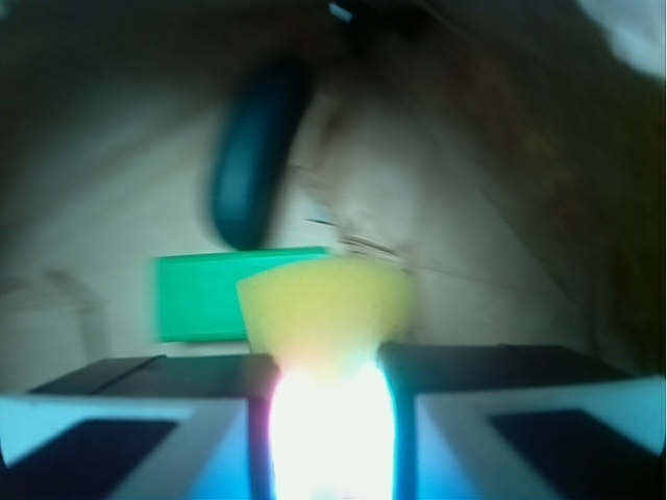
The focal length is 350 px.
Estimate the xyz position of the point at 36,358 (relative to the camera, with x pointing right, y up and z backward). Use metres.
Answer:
(-0.111, -0.041, -0.127)

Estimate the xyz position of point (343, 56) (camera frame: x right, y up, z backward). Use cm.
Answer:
(1.1, 8.0, -13.5)

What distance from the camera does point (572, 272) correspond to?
11.8cm

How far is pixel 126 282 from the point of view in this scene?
13.1cm

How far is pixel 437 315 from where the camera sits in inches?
4.79

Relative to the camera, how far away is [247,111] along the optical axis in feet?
0.38

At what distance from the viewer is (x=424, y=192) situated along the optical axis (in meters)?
0.13

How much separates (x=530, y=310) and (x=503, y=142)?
6.3cm

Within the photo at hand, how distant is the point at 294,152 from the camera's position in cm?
12.9

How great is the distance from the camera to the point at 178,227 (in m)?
0.13

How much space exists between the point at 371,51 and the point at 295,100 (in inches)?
1.62

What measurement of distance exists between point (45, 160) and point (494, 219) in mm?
178

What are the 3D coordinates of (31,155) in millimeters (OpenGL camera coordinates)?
(-116, 40, -130)

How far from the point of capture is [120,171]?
13.6 centimetres

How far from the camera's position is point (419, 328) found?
4.77 inches

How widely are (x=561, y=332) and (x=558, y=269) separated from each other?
2.3 cm

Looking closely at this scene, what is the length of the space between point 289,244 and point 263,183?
25 mm
